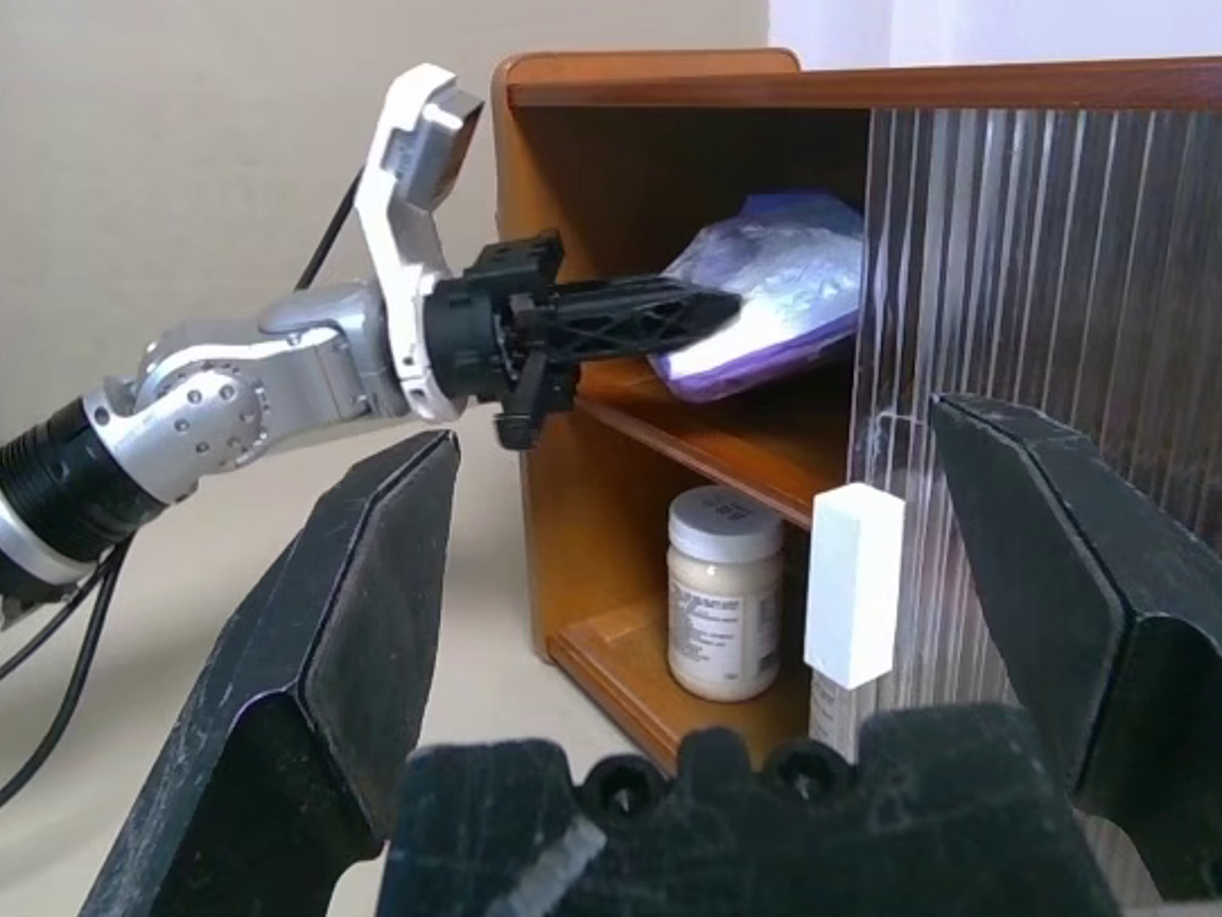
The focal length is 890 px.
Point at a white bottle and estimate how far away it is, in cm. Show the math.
Position in the image: (726, 561)
Edge pixels: (669, 594), (780, 594)
Apparent size = 780 - 669 = 111 px
True size ~ 5.0 cm
Distance = focal length * true size / apparent size = 890 * 5.0 / 111 = 40.1 cm
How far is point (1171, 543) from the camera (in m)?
0.072
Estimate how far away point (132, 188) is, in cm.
71.7
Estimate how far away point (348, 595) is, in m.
0.076
